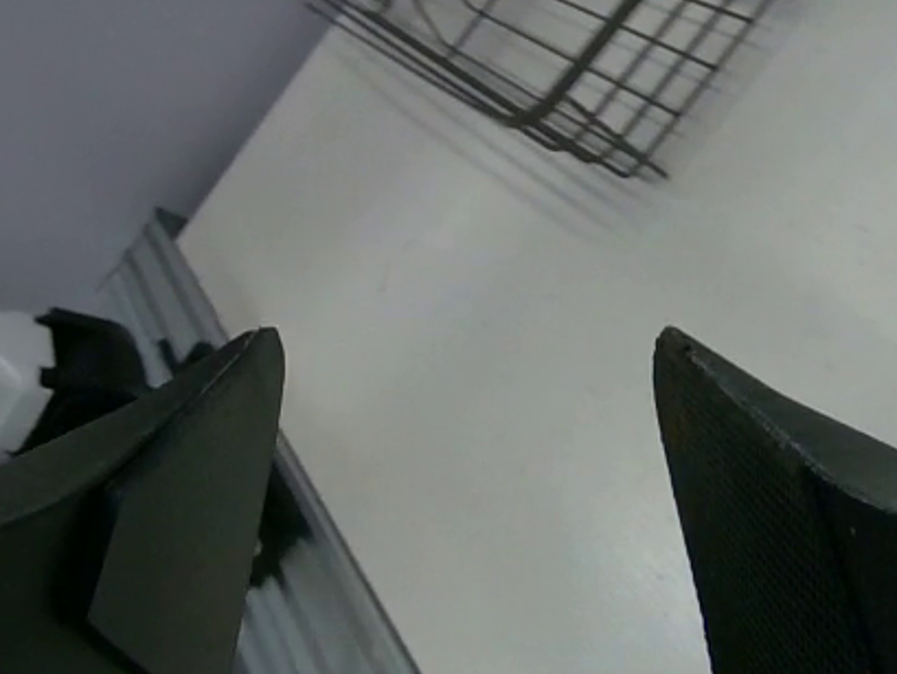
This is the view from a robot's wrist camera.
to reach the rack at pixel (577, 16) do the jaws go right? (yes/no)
yes
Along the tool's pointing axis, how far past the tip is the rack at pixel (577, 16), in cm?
approx. 37.5 cm
